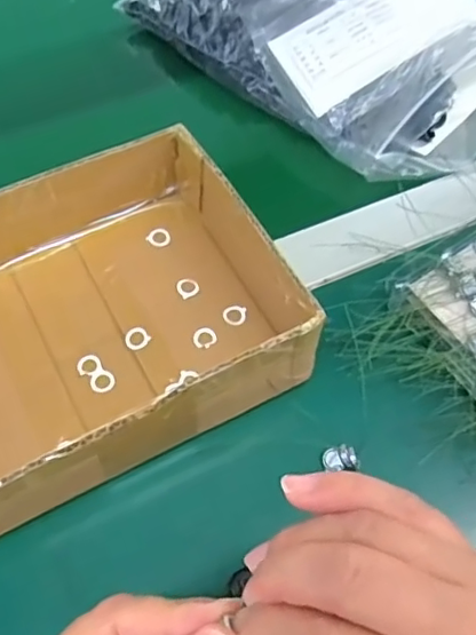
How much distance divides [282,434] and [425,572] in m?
0.17

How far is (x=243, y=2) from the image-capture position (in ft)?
1.52

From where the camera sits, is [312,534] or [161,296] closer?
[312,534]

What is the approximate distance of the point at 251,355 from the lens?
0.972ft

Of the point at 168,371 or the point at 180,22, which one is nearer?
the point at 168,371

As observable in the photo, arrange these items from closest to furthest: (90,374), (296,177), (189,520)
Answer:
(189,520) < (90,374) < (296,177)

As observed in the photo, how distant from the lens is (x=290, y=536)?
7.93 inches

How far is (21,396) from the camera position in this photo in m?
0.34

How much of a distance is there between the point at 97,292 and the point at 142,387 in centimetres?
6.8

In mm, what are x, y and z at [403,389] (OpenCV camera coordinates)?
(89, 39, 349)

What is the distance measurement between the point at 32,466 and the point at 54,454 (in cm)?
1.0

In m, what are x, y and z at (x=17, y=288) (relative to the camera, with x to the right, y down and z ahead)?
(-0.130, -0.017, 0.379)

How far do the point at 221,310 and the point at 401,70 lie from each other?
0.656 ft

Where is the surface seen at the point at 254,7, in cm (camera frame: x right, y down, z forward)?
(1.1, -21.6, 46.3)

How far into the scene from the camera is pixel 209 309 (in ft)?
1.23

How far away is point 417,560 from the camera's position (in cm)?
17.9

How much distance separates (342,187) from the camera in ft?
1.59

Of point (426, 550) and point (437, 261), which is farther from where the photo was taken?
point (437, 261)

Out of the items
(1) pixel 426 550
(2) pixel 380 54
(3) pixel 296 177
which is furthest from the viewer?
(3) pixel 296 177

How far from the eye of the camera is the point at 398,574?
17.1 cm

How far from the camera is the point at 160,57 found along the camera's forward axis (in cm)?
52.4

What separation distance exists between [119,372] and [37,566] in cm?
10.7

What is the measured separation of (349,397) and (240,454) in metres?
0.07
